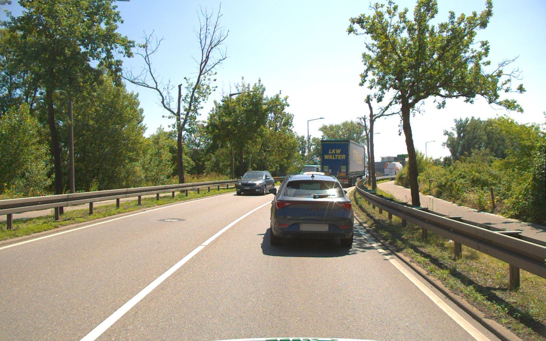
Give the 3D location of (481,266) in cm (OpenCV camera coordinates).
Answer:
(302, 140, 678)

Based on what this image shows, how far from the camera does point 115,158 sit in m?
28.0

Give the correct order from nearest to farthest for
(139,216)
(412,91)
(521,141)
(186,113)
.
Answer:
(412,91)
(139,216)
(521,141)
(186,113)

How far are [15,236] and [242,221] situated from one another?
6.12 meters

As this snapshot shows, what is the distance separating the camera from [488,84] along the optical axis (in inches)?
457

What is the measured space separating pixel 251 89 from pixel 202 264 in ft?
99.5

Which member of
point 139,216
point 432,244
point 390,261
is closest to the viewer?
point 390,261

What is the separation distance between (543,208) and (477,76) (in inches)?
142

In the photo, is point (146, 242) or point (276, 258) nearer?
point (276, 258)

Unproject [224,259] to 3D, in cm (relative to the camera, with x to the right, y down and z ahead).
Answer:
(-92, 152, 793)

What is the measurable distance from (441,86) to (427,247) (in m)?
5.59

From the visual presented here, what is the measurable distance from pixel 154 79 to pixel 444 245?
62.5 ft

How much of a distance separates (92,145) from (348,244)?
2269 cm

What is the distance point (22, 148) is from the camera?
2248 centimetres

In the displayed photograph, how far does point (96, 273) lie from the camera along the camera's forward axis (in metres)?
6.69

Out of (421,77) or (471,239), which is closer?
(471,239)

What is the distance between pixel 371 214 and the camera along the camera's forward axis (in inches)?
593

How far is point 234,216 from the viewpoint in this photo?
49.5 feet

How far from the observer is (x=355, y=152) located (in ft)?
146

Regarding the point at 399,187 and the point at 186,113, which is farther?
the point at 399,187

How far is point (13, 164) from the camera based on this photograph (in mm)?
22667

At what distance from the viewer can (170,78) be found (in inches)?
994

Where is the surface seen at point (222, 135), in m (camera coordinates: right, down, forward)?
(-4.58, -2.59, 38.15)
